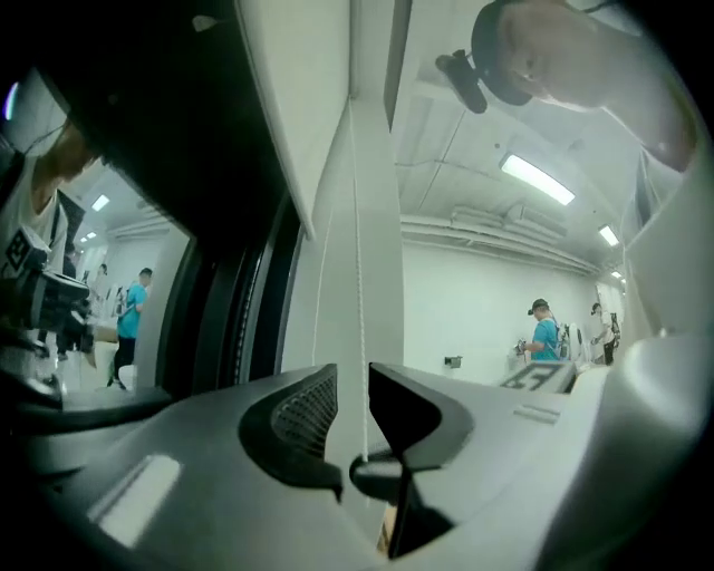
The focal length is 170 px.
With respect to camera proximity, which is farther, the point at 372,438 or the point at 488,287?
the point at 488,287

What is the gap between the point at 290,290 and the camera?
312 mm

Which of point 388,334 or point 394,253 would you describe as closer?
point 388,334

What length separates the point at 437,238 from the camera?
2163 mm

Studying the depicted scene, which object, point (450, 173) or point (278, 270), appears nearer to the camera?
point (278, 270)

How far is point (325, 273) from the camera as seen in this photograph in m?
0.341

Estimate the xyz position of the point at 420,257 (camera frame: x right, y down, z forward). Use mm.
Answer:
(900, -354, 2206)

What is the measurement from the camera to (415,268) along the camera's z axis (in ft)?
7.077

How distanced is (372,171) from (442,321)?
201.5cm

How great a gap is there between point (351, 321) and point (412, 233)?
2.108 metres

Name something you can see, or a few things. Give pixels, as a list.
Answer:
- chain (359, 279)

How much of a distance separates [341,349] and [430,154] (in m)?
1.902

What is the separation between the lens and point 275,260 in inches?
12.10

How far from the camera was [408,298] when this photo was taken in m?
2.034

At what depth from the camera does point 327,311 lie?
0.316 metres

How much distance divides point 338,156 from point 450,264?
222.9 centimetres

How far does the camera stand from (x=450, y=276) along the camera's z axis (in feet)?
7.038

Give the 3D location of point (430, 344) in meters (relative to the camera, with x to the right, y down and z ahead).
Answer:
(0.915, 0.743, 1.870)
